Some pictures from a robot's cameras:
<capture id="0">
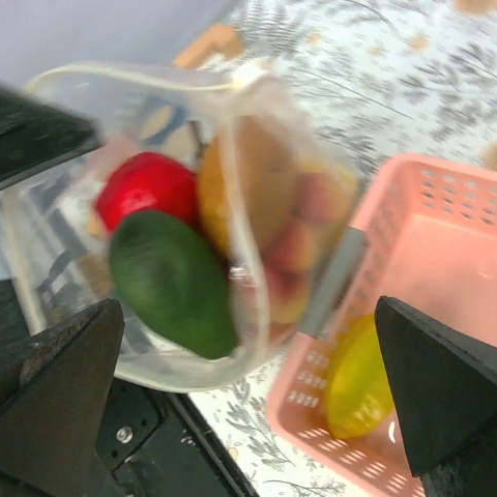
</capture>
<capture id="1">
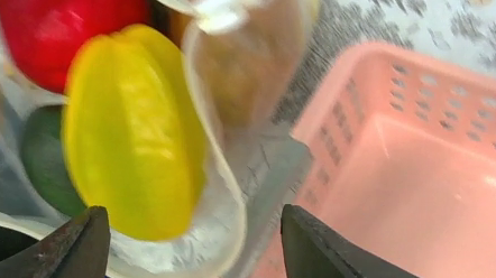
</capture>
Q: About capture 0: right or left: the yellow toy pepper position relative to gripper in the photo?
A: right
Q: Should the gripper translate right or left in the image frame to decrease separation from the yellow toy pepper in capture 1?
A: left
